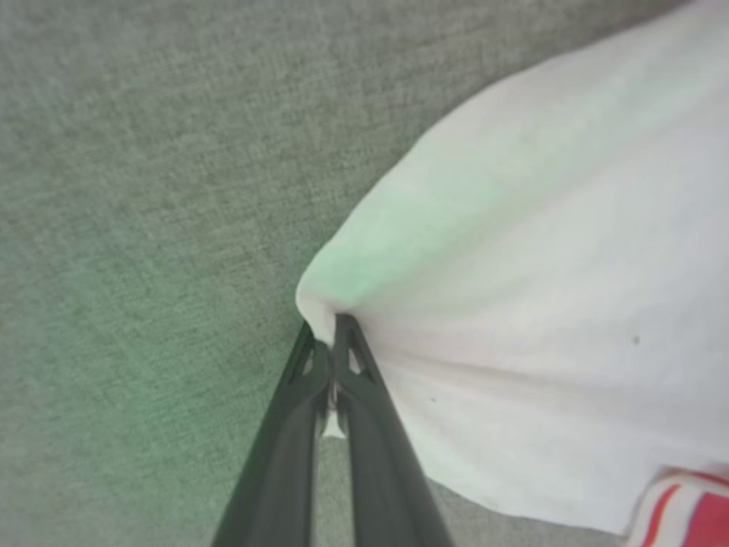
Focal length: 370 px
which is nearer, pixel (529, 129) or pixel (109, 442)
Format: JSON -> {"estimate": "pixel (529, 129)"}
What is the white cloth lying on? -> A grey fabric surface
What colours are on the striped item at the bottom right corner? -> It is red and white.
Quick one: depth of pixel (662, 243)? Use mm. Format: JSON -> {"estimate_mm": 85}
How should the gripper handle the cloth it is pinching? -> Hold the edge firmly and lift slowly
